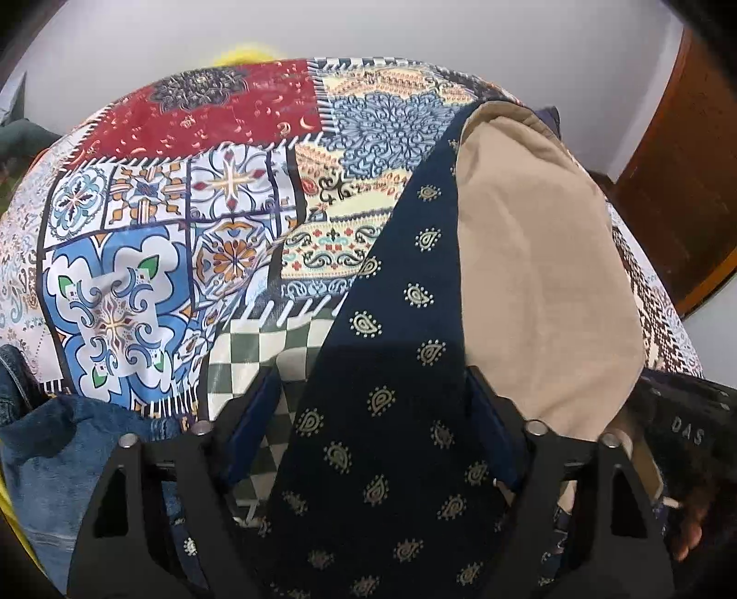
Question: How far is the spot at pixel (x=349, y=268) from me, looking through this camera? Reply in plain English.
Answer: Close to 0.133 m.

Question: Compute the depth of the spot at pixel (x=261, y=205) in camera coordinates. Reply in plain English.
Answer: The depth is 0.177 m.

Question: Which one is less deep in the scene, the spot at pixel (x=293, y=511) or the spot at pixel (x=204, y=367)? Reply in plain English.
Answer: Should be the spot at pixel (x=293, y=511).

